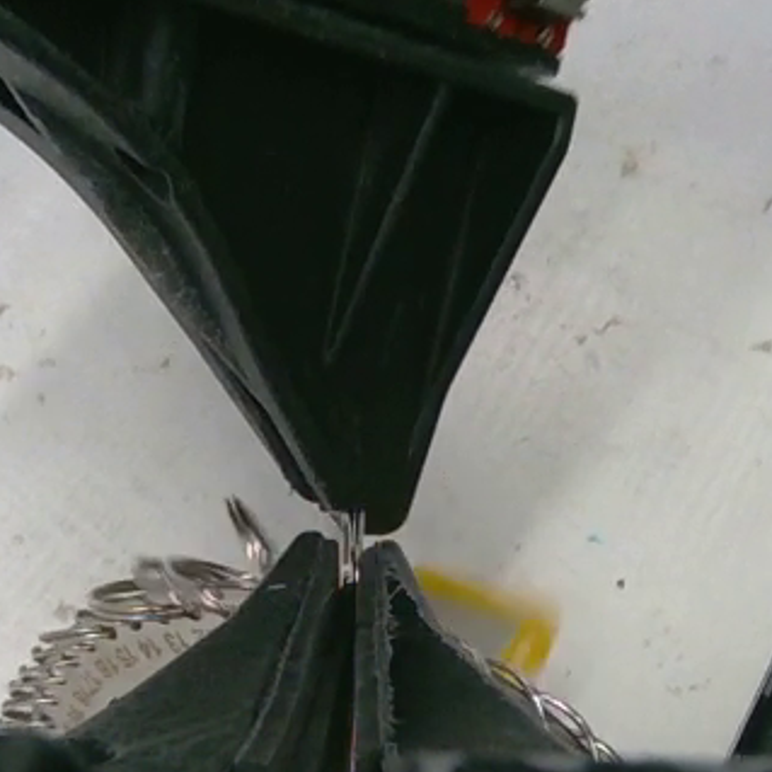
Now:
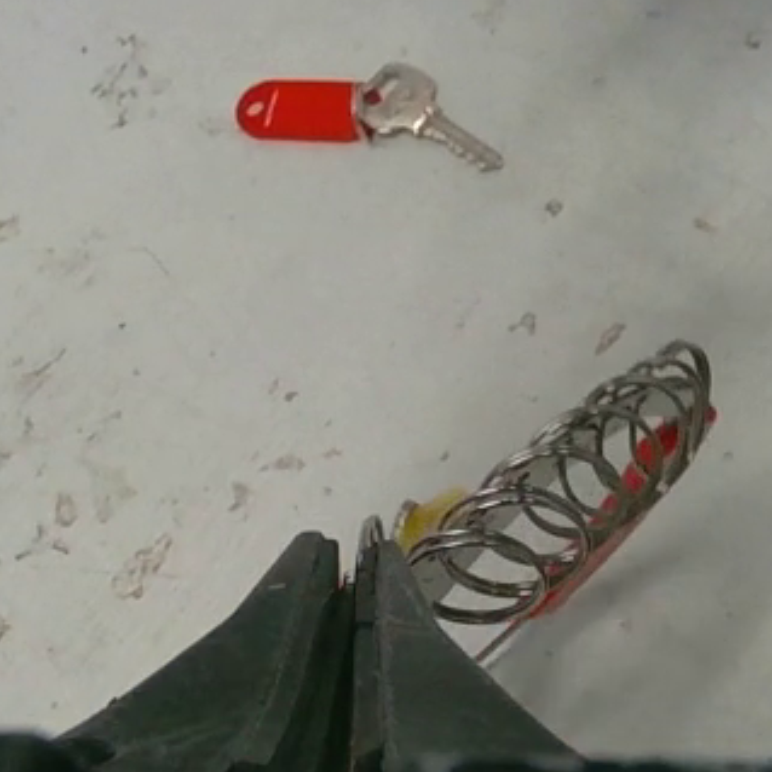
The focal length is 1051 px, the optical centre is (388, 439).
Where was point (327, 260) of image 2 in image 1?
[43, 183]
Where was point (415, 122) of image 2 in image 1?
hidden
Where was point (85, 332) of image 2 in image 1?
out of view
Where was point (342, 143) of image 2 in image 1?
hidden
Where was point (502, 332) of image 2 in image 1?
hidden
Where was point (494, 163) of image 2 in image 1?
hidden
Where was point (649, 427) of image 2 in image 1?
hidden
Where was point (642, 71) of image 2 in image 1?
hidden
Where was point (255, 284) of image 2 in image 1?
out of view
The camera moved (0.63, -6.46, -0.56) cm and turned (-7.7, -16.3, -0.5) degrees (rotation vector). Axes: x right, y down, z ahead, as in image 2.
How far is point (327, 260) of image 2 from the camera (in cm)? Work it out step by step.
Match in image 1: (43, 183)
Lens distortion: small
Without the rotation = (43, 183) rotated by (7.7, 16.3, 0.5) degrees = (349, 42)
Disparity in y = 42 − 260 = -218 px
Pixels from centre = 42 − 439 = -397 px
Depth = (focal length × move down − pixels from centre × move ahead) ÷ disparity = (1051 × (-6.46) − (-397) × (-0.56)) ÷ (-218) = (-6789.46 − 222.32) ÷ (-218) = -7011.78 ÷ (-218) = 32.2 cm
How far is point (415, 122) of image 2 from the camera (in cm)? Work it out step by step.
Match in image 1: hidden, so can't triangulate
Estimated depth ≈ 32.4 cm
